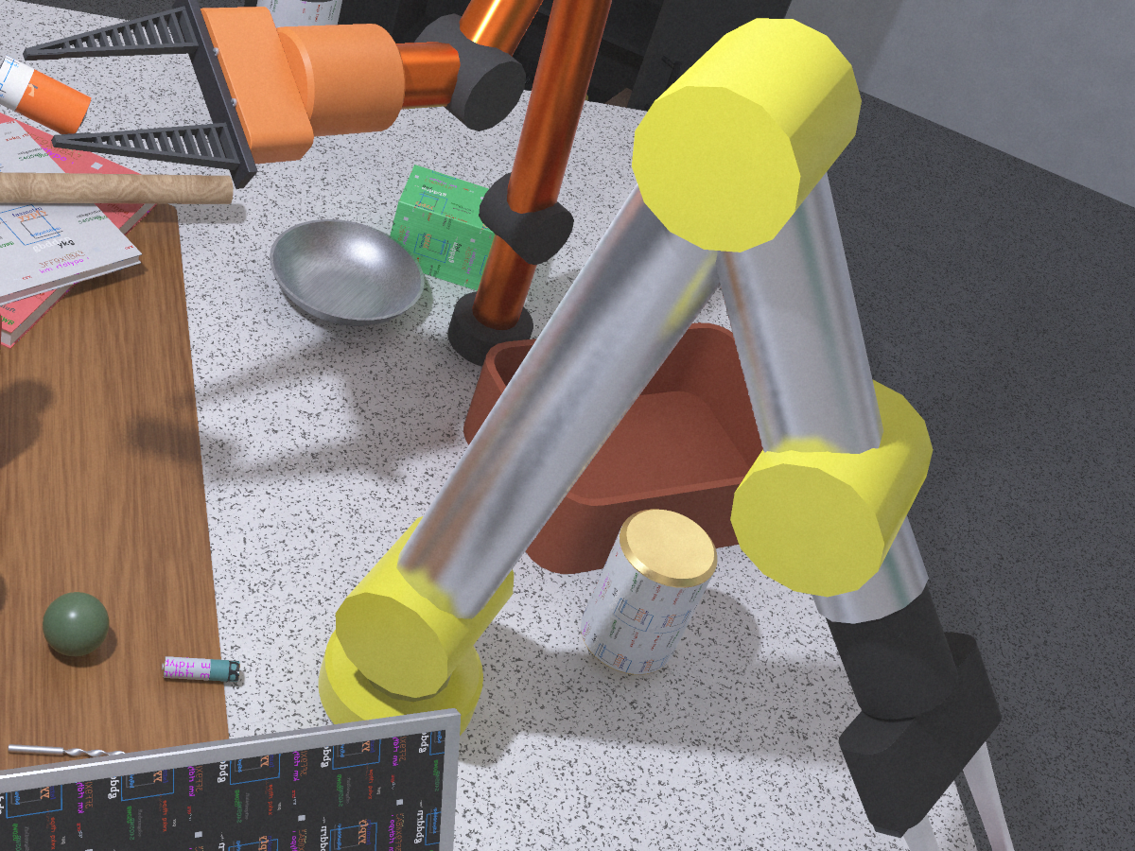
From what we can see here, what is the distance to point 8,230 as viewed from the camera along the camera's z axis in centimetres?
135.9

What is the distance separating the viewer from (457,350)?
144.2 centimetres

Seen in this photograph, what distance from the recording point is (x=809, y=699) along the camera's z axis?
127.0 centimetres

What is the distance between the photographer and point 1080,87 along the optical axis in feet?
12.123

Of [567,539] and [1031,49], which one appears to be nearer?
[567,539]

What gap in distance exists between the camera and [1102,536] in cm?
291.9

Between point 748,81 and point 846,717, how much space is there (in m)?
0.646

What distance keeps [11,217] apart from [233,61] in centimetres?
46.7

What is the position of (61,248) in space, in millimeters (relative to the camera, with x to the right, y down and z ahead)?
(-415, -145, 1361)

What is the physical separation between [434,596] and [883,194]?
2692mm

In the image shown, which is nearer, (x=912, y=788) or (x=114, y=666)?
(x=912, y=788)

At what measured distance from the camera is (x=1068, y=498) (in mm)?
2970

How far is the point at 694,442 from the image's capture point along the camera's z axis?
1446 mm

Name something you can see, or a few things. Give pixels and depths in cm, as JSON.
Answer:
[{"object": "bowl", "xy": [346, 271], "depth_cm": 148.1}, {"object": "battery", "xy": [42, 97], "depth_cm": 91.4}]

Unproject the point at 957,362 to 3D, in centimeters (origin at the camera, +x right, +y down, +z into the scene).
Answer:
(74.8, -12.1, 318.1)

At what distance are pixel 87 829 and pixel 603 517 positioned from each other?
506 millimetres

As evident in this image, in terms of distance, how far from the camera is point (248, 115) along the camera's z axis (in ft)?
3.211

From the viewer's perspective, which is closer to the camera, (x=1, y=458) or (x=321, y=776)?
(x=321, y=776)
